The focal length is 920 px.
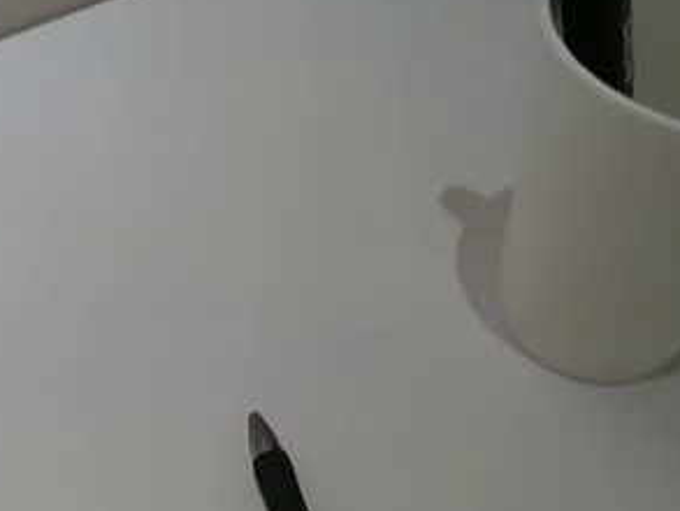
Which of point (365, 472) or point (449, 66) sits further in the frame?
point (449, 66)

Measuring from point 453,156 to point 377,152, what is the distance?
1.13 inches

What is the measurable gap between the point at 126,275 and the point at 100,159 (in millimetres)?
59

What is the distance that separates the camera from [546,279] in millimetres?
271

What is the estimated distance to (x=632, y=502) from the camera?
0.27 m

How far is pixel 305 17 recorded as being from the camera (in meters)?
0.41

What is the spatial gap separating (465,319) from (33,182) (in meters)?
0.16

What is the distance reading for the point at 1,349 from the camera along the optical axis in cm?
27.9

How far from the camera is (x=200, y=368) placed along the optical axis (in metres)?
0.28

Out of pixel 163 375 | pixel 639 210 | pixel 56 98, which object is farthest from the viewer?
pixel 56 98

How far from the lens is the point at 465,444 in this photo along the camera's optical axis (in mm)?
275

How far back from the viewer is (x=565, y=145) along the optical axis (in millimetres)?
231

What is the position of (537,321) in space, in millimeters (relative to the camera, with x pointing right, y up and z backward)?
(59, -21, -286)

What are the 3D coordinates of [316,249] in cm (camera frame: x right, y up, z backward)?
(-0.9, 0.2, -32.0)

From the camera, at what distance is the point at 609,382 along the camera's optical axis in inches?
11.54

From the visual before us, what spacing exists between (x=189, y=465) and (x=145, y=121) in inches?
6.01

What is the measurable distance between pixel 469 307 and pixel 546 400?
40mm

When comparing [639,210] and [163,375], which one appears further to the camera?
[163,375]

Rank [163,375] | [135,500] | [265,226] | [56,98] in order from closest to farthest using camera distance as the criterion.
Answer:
[135,500] < [163,375] < [265,226] < [56,98]

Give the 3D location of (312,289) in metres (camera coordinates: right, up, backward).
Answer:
(-0.010, -0.012, -0.308)

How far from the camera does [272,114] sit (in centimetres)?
36.6

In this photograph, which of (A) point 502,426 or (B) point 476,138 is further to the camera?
(B) point 476,138

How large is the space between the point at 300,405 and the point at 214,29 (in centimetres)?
19.2
